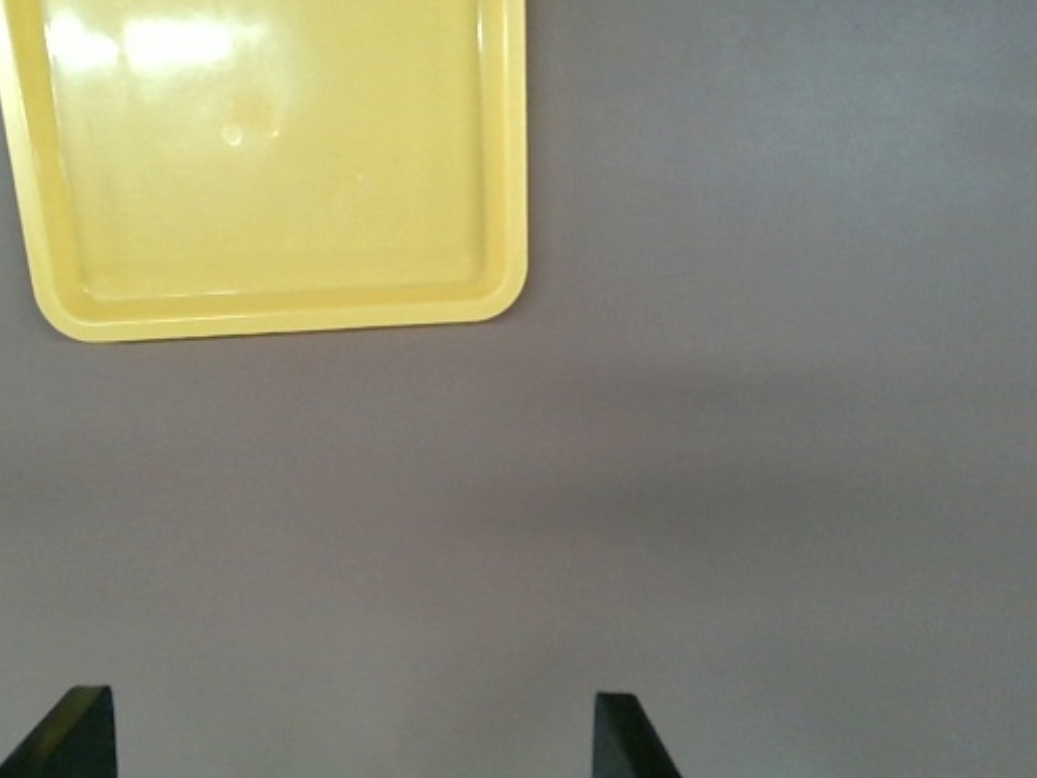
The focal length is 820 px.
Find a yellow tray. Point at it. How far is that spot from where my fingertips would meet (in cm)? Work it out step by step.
Where the fingertips would meet: at (361, 707), depth ≈ 16.4 cm
Yellow tray: at (263, 97), depth ≈ 54.8 cm
Forward = object depth − fingertip depth = 54.8 − 16.4 = 38.4 cm
Right of the fingertips ≈ -9.2 cm
Down from the fingertips ≈ -27.2 cm
Straight-line distance = √(forward² + right² + down²) = √(38.4² + (-9.2)² + (-27.2)²) = 47.9 cm
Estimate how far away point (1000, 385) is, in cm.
62.7
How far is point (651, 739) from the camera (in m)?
0.13
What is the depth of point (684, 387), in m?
0.62
